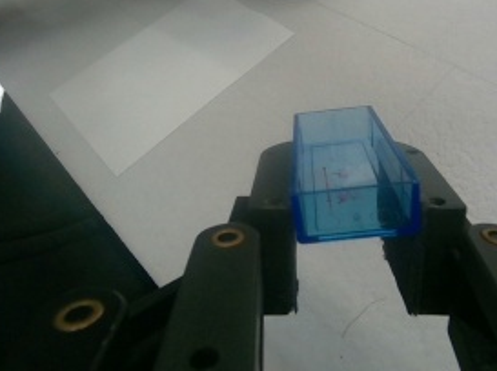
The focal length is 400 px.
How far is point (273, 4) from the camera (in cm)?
29.5
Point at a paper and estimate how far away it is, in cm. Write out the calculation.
Pixel: (135, 93)
Opposite edges: (82, 136), (243, 7)
Span in pixels = √((243 − 82)² + (136 − 7)²) = 206 px
True span ≈ 14.5 cm
Distance from the camera = focal length × true span / span in pixels = 400 × 14.5 / 206 = 28.2 cm
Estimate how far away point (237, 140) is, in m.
0.230
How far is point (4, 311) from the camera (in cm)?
18.6
